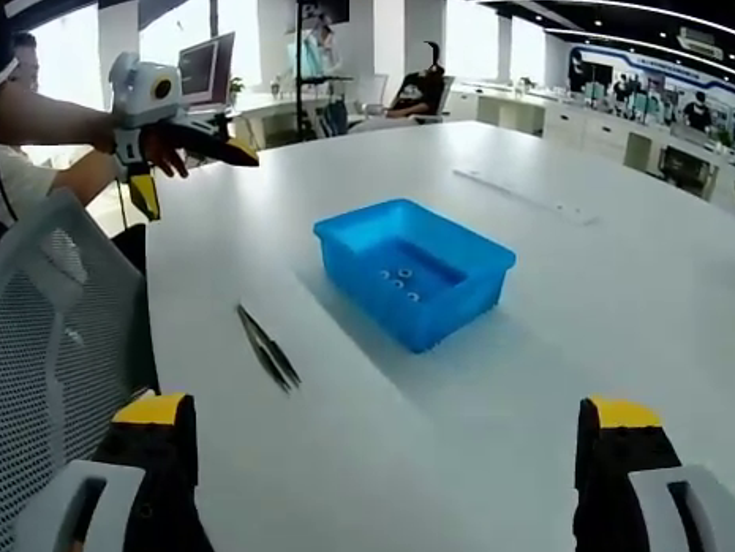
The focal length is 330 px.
- depth of the blue container located at (424, 276)
Give it in centimeters.
- 34.2 cm
- Looking at the blue container located at (424, 276), how wide is it? Give it in centimeters.
- 17.5 cm
